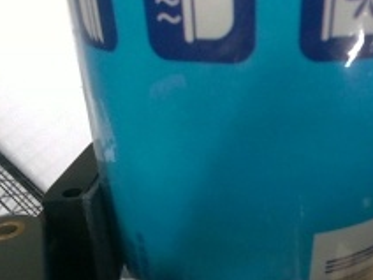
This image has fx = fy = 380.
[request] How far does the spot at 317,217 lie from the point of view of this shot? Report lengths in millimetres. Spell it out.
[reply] sixty millimetres
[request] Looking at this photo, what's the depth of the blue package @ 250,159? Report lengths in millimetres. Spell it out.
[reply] fifty-seven millimetres
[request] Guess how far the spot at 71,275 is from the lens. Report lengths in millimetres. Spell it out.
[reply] eighty millimetres
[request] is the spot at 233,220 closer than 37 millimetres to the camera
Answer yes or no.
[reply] no
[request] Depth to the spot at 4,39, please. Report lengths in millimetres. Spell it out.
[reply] two hundred ninety-five millimetres
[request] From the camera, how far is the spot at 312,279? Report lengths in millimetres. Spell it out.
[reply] sixty-five millimetres
